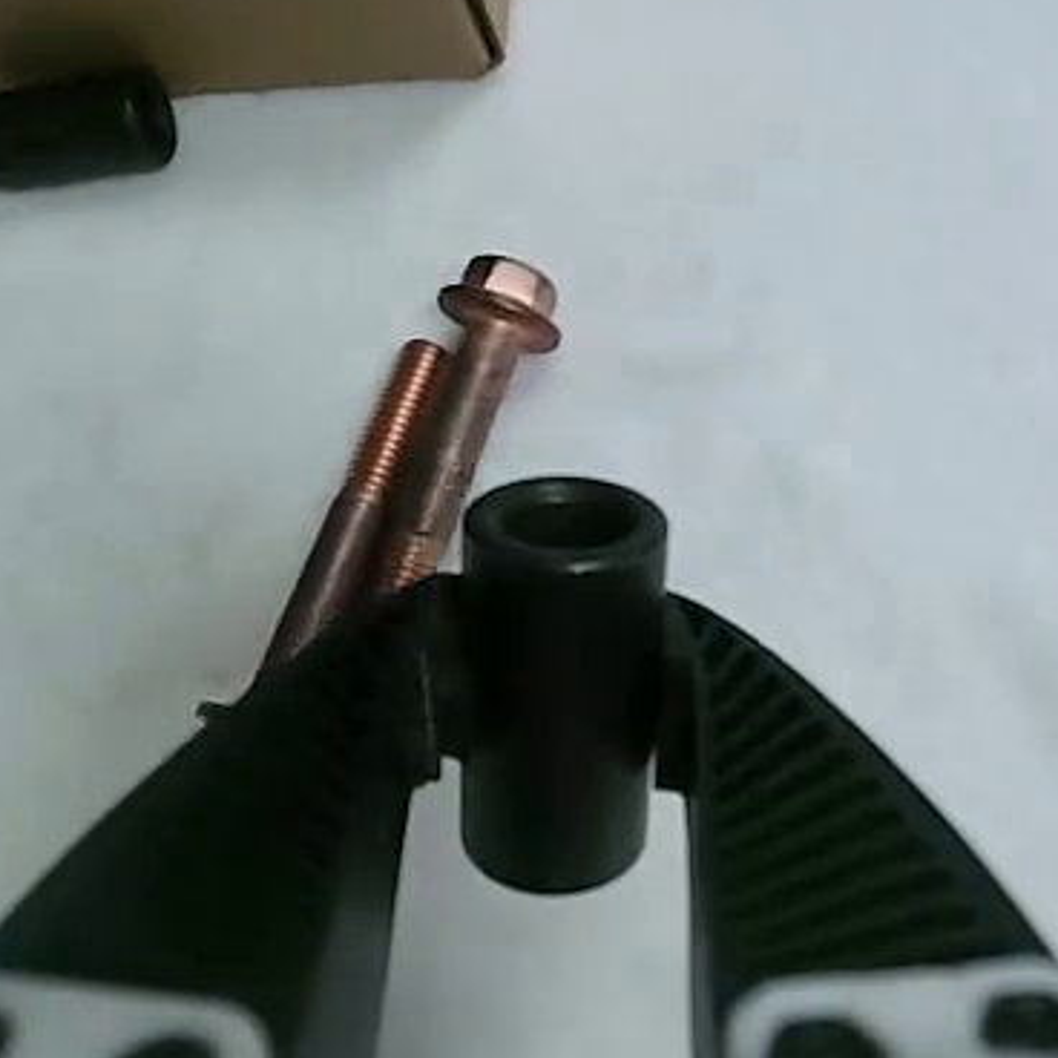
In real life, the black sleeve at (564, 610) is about 1.7 inches long.
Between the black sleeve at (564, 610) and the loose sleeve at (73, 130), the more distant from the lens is the loose sleeve.
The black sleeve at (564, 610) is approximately 0.8 inches in width.
